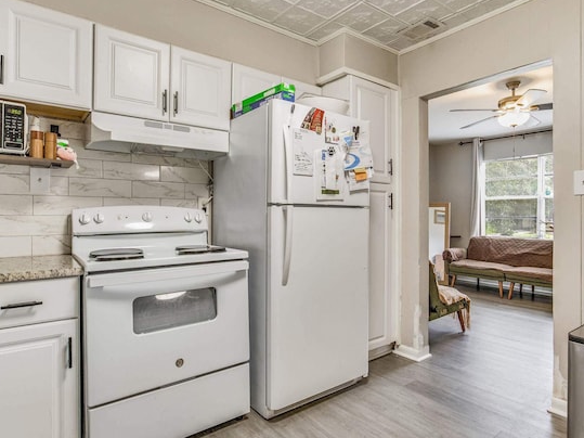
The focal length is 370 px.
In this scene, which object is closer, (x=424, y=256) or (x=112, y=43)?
(x=112, y=43)

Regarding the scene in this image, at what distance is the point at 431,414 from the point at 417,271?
1.09 meters

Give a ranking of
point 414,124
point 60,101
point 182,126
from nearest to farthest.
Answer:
point 60,101
point 182,126
point 414,124

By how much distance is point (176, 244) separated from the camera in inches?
91.3

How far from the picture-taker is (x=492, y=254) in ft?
19.1

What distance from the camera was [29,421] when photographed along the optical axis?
1.55 meters

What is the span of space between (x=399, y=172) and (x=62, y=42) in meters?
2.33

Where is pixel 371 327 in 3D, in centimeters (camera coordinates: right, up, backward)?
(60, -82, -279)

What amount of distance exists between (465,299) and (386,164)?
1.68 m

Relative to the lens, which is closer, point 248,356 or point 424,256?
point 248,356

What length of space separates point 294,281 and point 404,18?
194 cm

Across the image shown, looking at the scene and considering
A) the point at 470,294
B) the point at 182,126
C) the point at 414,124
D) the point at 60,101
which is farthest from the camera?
the point at 470,294

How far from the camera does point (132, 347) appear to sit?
67.1 inches

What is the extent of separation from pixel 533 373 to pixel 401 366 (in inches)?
36.8

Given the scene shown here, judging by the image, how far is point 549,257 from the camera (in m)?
5.08

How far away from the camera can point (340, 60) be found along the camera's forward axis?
2.75m

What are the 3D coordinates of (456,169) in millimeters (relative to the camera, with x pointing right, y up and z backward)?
(3119, 932, -6884)

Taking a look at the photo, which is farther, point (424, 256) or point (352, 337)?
point (424, 256)

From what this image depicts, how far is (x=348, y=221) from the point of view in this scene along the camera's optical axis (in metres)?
2.31

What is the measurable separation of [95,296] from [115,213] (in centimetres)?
65

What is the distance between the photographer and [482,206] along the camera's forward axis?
254 inches

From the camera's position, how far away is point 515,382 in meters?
2.44

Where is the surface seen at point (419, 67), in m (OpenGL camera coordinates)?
(1.01, 1.19, -2.88)
